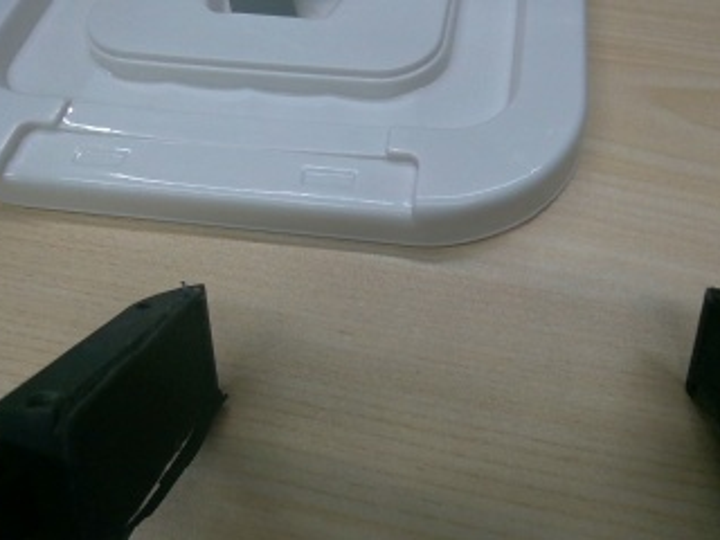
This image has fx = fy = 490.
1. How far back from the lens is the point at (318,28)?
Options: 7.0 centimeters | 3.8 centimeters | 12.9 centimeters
12.9 centimeters
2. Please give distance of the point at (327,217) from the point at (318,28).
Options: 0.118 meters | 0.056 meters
0.056 meters
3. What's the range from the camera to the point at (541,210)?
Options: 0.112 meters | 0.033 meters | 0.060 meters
0.112 meters
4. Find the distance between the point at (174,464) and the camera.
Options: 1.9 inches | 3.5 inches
3.5 inches
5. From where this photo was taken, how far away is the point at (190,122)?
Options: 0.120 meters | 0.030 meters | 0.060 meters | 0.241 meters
0.120 meters
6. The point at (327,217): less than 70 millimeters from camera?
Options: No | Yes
No
